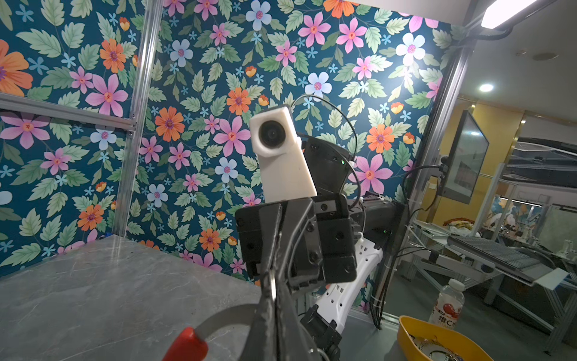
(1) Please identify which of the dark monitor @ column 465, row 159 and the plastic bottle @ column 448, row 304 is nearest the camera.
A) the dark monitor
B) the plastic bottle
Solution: A)
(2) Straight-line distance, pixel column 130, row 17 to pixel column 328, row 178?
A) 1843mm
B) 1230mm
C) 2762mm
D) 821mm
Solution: D)
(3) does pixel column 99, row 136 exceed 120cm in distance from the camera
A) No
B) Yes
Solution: A)
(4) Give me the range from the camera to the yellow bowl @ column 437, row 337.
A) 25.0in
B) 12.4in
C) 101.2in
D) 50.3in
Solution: A)
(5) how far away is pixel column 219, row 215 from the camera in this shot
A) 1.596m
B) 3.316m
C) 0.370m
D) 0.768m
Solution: D)
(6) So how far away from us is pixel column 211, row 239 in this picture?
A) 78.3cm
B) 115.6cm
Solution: A)
